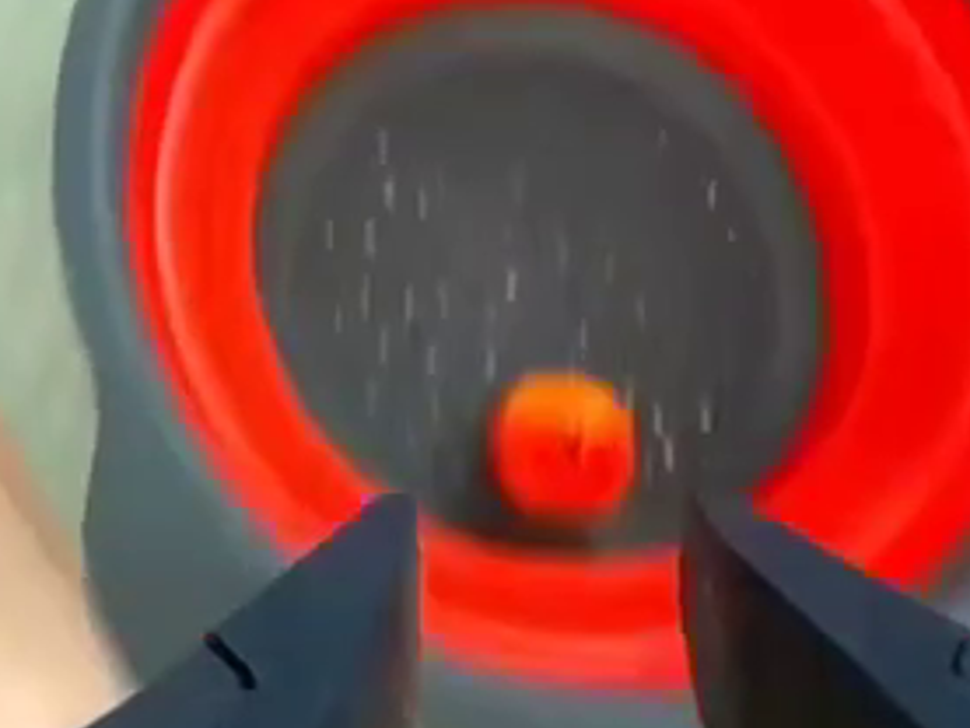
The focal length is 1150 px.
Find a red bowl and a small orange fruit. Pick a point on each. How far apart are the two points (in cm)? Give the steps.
Red bowl: pixel (618, 155), depth ≈ 28.3 cm
Small orange fruit: pixel (558, 439), depth ≈ 24.0 cm
Gap in the image plane ≈ 7.0 cm
Depth gap = 28.3 - 24.0 = 4.3 cm
Total distance = sqrt(gap in the image plane^2 + depth gap^2) = sqrt(7.0^2 + 4.3^2) = 8.2 cm
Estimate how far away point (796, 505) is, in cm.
23.7
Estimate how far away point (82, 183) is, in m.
0.179
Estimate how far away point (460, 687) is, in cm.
17.2
